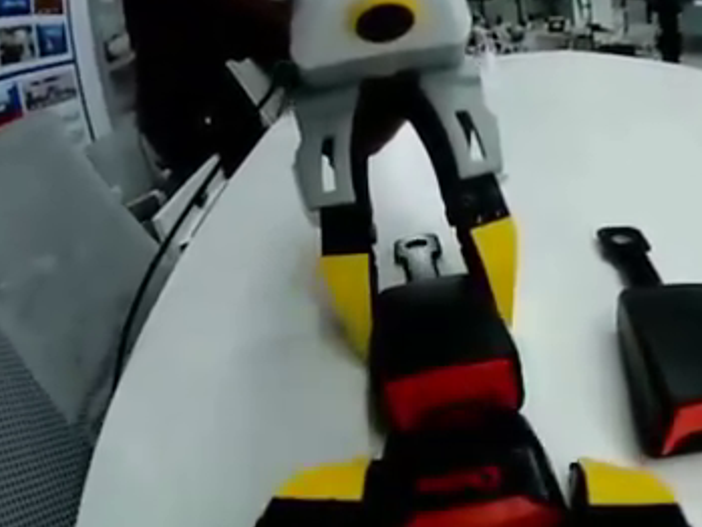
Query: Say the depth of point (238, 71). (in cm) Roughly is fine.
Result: Around 101 cm.
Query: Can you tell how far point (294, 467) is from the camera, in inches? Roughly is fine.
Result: About 6 in.
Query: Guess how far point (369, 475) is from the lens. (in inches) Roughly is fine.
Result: 4 in or so.
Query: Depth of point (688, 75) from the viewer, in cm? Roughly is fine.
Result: It's about 72 cm away.
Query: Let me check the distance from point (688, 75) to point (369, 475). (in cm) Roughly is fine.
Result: It comes to 113 cm.
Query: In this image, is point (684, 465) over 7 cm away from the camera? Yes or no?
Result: Yes.
